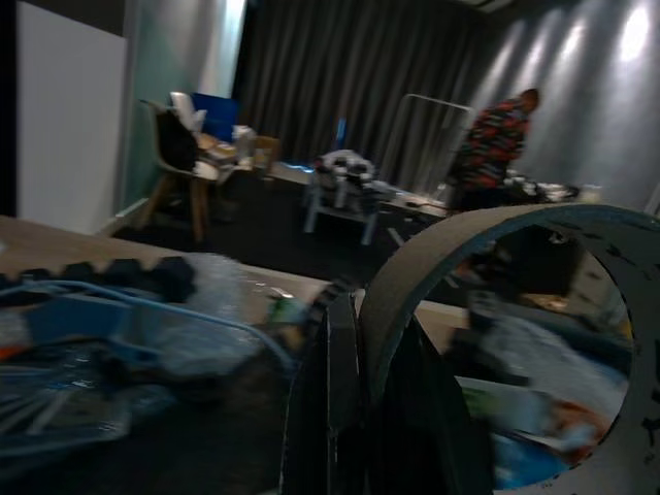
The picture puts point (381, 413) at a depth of 7 cm.
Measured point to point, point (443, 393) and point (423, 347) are 1 cm apart.
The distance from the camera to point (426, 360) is 7 cm.
